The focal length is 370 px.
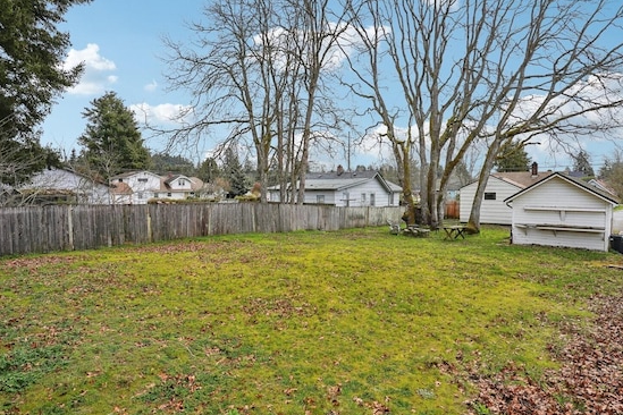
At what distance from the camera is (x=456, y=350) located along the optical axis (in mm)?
4813

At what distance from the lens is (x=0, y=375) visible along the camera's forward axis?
12.9 ft

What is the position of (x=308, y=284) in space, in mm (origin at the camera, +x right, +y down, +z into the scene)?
(-62, 1567, 7656)

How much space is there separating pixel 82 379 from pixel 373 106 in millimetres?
18113

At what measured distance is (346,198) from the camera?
29.5 m

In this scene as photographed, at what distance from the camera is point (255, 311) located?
614 cm

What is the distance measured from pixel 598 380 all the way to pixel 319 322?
3495mm

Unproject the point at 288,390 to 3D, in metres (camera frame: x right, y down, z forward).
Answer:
(-0.23, 1.88, 3.86)

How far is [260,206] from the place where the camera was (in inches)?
668

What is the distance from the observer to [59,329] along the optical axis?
5.11 m

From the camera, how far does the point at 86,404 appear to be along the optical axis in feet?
11.4

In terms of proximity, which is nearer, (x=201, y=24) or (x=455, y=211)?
(x=201, y=24)

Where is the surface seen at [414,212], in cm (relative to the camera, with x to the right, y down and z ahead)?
(541, 25, 1923)

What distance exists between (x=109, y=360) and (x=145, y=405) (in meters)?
1.05

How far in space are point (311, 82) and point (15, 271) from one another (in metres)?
14.9

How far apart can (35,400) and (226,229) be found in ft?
40.7

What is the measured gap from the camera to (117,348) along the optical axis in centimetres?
457

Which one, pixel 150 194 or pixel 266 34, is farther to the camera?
pixel 150 194

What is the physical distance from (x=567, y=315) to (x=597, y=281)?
10.1 ft

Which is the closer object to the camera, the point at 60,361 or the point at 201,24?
the point at 60,361

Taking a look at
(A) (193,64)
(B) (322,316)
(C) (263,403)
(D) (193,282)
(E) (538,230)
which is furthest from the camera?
(A) (193,64)

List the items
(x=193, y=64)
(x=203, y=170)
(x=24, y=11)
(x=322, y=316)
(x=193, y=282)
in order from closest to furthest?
(x=322, y=316) < (x=193, y=282) < (x=24, y=11) < (x=193, y=64) < (x=203, y=170)

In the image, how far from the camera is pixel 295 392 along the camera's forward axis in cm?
382
